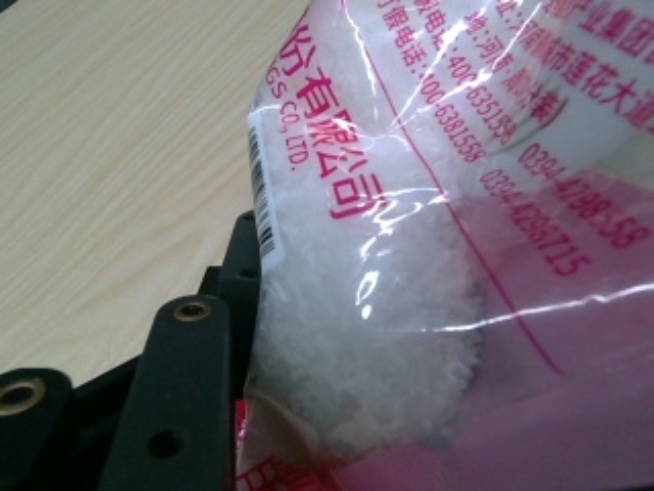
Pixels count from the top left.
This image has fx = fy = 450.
Which has more distance from the camera: point [113, 350] or the white grainy crystals at [372, 338]? Point [113, 350].
Point [168, 211] and point [352, 86]: which is further from the camera? Point [168, 211].
the depth at point [78, 330]? 191 mm.
Estimate the distance from the camera to point [311, 336]. 80 mm.
Give the 3D distance separating point [352, 86] and the white grainy crystals at [372, 338]. 66 mm.
Camera distance of point [401, 56]? 109 mm.
Let me know the depth of point [131, 179]. 233 mm.
